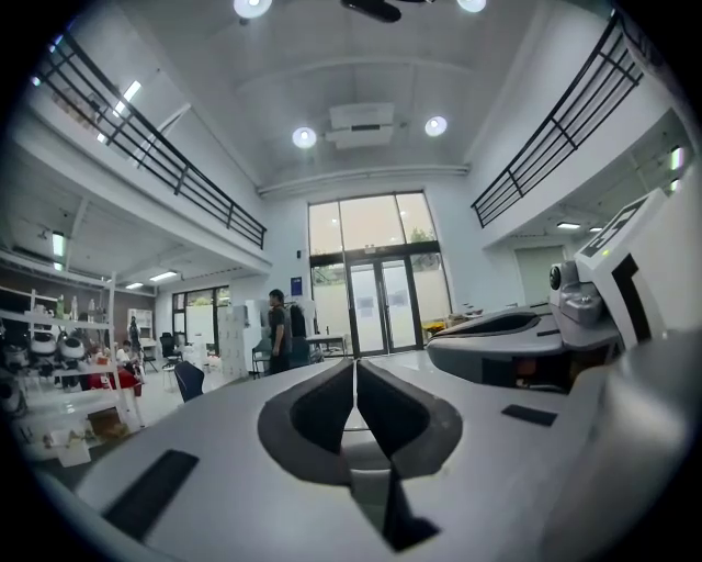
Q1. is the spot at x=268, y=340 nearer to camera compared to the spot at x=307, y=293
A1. Yes

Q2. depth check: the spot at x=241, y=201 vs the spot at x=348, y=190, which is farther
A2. spot at x=348, y=190

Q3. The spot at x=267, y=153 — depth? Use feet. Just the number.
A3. 11.3

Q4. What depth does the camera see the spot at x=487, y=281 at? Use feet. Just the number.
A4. 11.9

